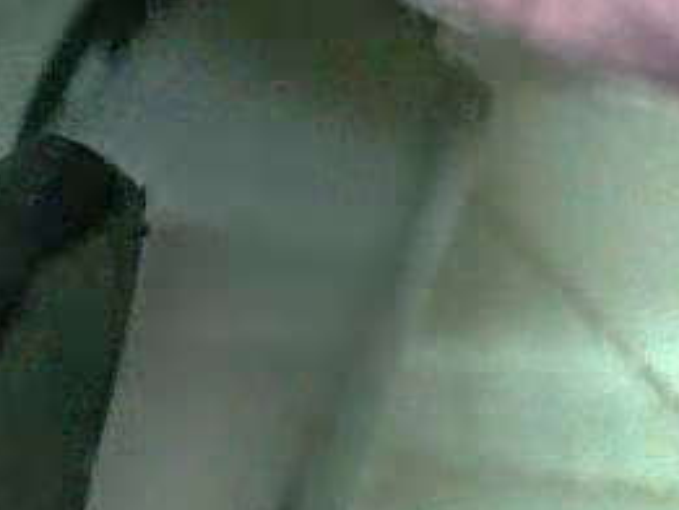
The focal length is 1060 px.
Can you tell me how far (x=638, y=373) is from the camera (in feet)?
1.95

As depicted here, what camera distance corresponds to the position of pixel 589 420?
601mm

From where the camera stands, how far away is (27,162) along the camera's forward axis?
9.3 cm

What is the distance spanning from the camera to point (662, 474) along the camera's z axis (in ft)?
1.96

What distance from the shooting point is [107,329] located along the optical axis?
0.09 meters

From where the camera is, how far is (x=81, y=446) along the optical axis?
0.09 meters
